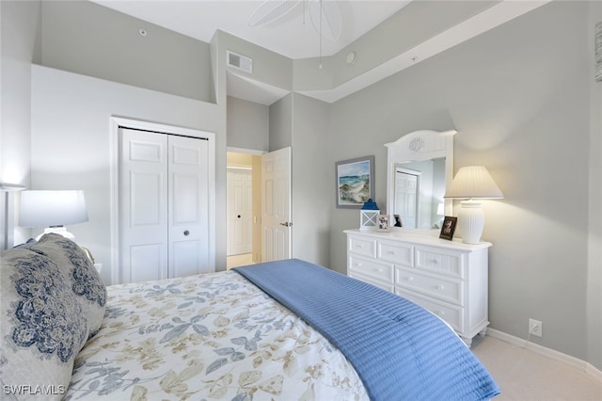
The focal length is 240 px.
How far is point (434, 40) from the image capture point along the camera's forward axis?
240cm

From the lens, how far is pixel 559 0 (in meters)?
1.89

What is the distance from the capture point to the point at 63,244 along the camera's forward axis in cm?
109

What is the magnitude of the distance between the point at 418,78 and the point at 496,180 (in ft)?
4.71

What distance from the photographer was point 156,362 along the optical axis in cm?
83

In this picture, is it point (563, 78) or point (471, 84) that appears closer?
point (563, 78)

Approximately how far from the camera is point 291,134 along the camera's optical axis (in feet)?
11.9

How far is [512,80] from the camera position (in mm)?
2131

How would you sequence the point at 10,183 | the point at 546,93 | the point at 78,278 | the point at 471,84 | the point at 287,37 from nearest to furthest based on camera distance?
the point at 78,278
the point at 10,183
the point at 546,93
the point at 471,84
the point at 287,37

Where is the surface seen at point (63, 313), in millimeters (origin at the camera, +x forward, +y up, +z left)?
(759, -358, 750)

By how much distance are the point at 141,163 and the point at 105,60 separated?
1.19 metres

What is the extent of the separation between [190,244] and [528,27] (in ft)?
12.9

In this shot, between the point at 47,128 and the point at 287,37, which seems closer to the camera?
the point at 47,128

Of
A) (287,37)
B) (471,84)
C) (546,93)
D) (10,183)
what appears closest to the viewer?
(10,183)

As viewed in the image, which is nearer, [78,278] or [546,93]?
[78,278]

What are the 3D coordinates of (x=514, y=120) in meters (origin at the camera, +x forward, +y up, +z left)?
(2.12, 0.71, -1.89)

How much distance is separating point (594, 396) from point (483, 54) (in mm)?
2770

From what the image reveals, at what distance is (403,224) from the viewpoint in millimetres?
2943

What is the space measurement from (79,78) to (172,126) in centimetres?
86

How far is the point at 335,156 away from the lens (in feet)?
12.8

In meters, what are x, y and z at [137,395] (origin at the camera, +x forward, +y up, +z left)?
(0.69, -0.56, 0.47)

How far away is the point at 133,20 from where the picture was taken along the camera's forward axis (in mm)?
2777

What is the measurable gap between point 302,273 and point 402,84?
263 centimetres
